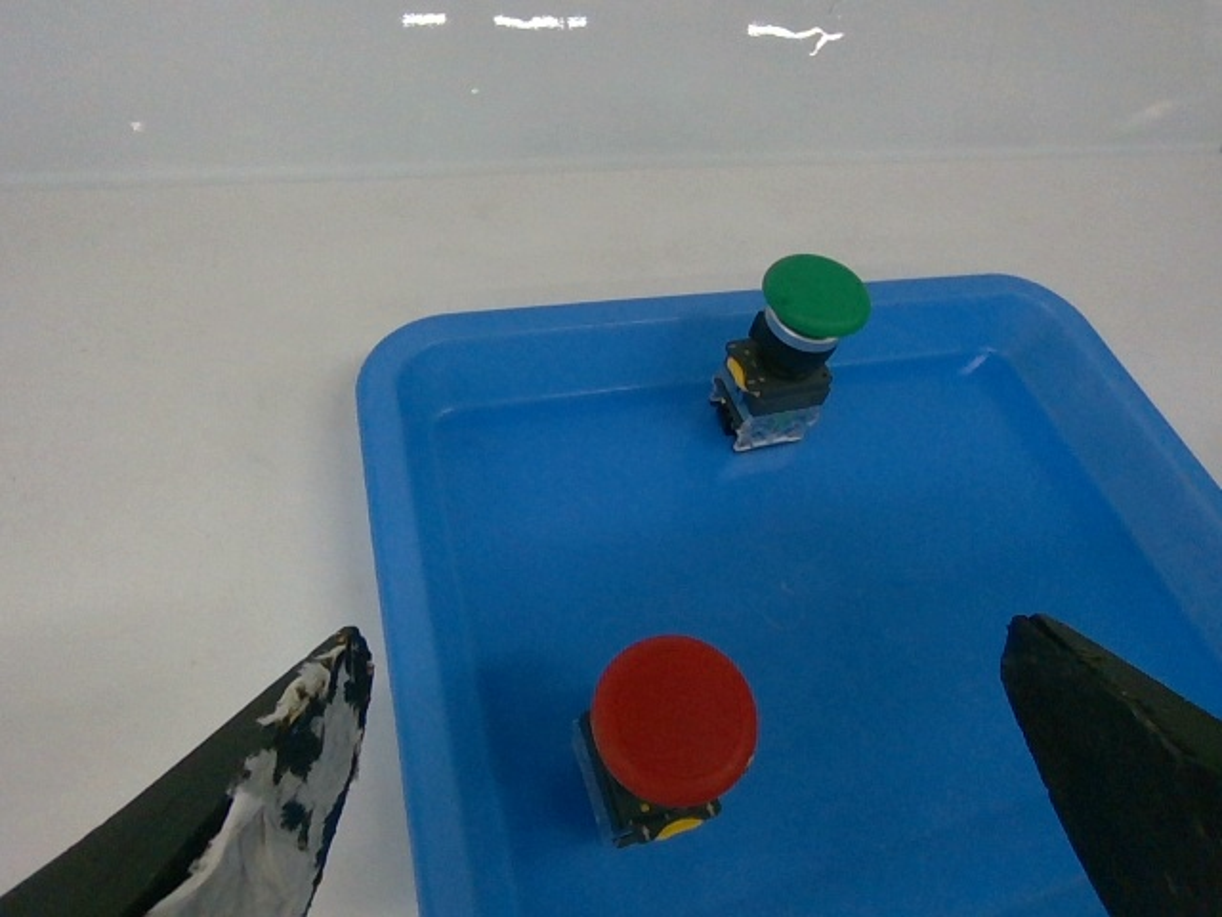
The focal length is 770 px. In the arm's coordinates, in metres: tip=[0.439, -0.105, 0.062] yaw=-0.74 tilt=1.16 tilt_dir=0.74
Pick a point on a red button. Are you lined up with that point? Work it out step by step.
Red button: pixel (671, 721)
Spot straight below the gripper: (571, 851)
Gap right in the picture ≈ 0.015 m
Gap up in the picture ≈ 0.016 m
Picture right, in the arm's axes = (cos(yaw), sin(yaw)) = (cos(-0.74), sin(-0.74)) = (0.738, -0.674)
Picture up, in the arm's axes = (-sin(yaw), cos(yaw)) = (0.674, 0.738)
Move = gap right * picture right + gap up * picture up = 0.015 * (0.738, -0.674) + 0.016 * (0.674, 0.738) = (0.022, 0.002) m
Target = tip + move = (0.439, -0.105) + (0.022, 0.002) = (0.461, -0.103) m
Distance to move = sqrt(0.022^2 + 0.002^2) = 0.022 m
Lined up (within 0.02 m)? 0.022 >= 0.02, so no
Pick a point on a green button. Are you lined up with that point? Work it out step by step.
Green button: pixel (816, 297)
Spot straight below the gripper: (571, 851)
Gap right in the picture ≈ 0.073 m
Gap up in the picture ≈ 0.166 m
Picture right, in the arm's axes = (cos(yaw), sin(yaw)) = (cos(-0.74), sin(-0.74)) = (0.738, -0.674)
Picture up, in the arm's axes = (-sin(yaw), cos(yaw)) = (0.674, 0.738)
Move = gap right * picture right + gap up * picture up = 0.073 * (0.738, -0.674) + 0.166 * (0.674, 0.738) = (0.166, 0.073) m
Target = tip + move = (0.439, -0.105) + (0.166, 0.073) = (0.605, -0.032) m
Distance to move = sqrt(0.166^2 + 0.073^2) = 0.181 m
Lined up (within 0.02 m)? 0.181 >= 0.02, so no
